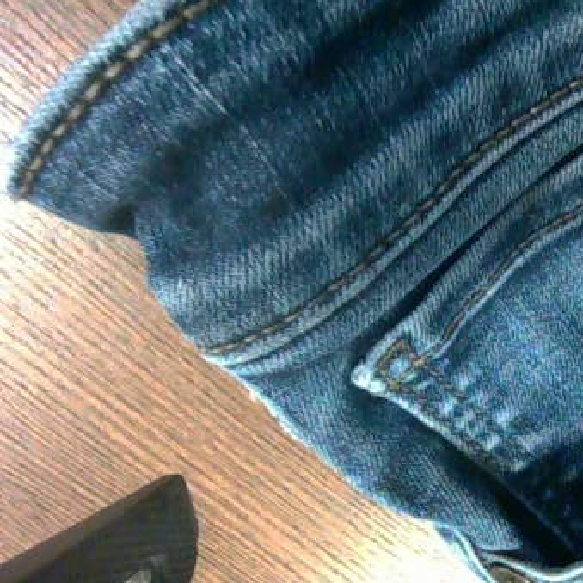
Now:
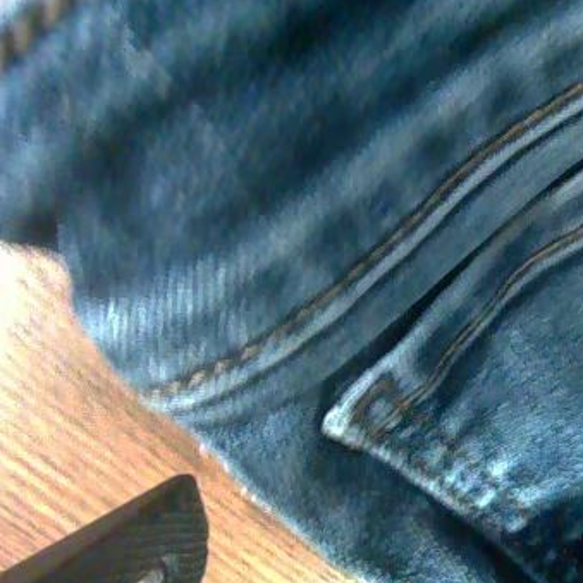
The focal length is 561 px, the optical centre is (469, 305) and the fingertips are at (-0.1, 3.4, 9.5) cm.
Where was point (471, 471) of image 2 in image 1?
[478, 419]
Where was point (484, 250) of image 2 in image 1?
[489, 228]
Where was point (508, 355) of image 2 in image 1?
[512, 319]
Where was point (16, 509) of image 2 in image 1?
[97, 437]
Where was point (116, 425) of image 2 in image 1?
[175, 370]
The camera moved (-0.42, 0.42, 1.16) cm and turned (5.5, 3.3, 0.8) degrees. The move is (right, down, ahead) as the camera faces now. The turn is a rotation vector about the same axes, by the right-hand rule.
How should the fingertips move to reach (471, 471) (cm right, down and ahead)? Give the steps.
Same point in image 1: (478, 419)
Lens distortion: small
With the camera's turn undone = (478, 419) rotated by (-5.5, -3.3, -0.8) degrees = (447, 477)
Shift in x = 447 - 471 = -24 px
Pixels from centre = 447 - 469 = -22 px
Depth = (focal length * move right - pixels from centre * move ahead) / shift = (561 * (-0.42) - (-22) * 1.16) / (-24) = (-235.62 - (-25.52)) / (-24) = -210.1 / (-24) = 8.8 cm
Right of the camera = (x - centre x) * depth / focal length = (471 - 469) * 8.8 / 561 = 0.0 cm
Down from the camera = (y - centre y) * depth / focal length = (471 - 305) * 8.8 / 561 = 2.6 cm
From the fingertips = (right, down, depth) - fingertips = (0.0, 2.6, 8.8) - (-0.1, 3.4, 9.5) = (0.1, -0.8, -0.7) cm
Is that point where the fingertips would close? maybe
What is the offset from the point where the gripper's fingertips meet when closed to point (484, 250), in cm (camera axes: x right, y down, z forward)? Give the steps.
Same point in image 1: (489, 228)
Lens distortion: small
With the camera's turn undone = (489, 228) rotated by (-5.5, -3.3, -0.8) degrees = (456, 282)
Shift in y = 282 - 250 = 32 px
Pixels from centre = 282 - 305 = -23 px
Depth = (focal length * move down - pixels from centre * move ahead) / shift = (561 * 0.42 - (-23) * 1.16) / 32 = (235.62 - (-26.68)) / 32 = 262.3 / 32 = 8.2 cm
Right of the camera = (x - centre x) * depth / focal length = (484 - 469) * 8.2 / 561 = 0.2 cm
Down from the camera = (y - centre y) * depth / focal length = (250 - 305) * 8.2 / 561 = -0.8 cm
From the fingertips = (right, down, depth) - fingertips = (0.2, -0.8, 8.2) - (-0.1, 3.4, 9.5) = (0.3, -4.2, -1.3) cm
Is that point where the fingertips would close? no
